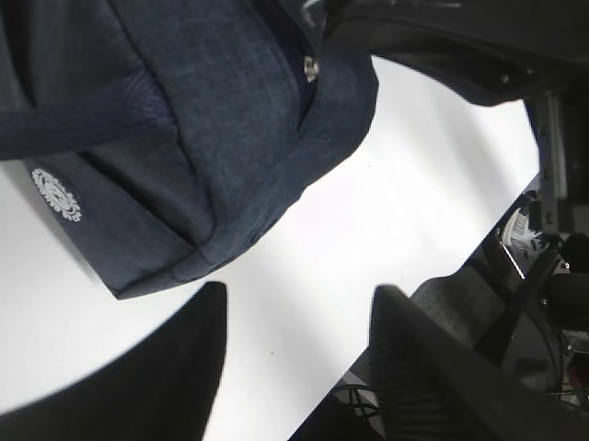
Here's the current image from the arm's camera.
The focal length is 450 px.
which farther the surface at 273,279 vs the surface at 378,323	The surface at 273,279
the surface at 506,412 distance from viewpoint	2.5 inches
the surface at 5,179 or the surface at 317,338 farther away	The surface at 317,338
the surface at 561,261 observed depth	22.6 inches
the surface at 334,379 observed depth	16.8 inches
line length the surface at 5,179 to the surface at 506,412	13.7 inches
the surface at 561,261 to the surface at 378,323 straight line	22.1 inches
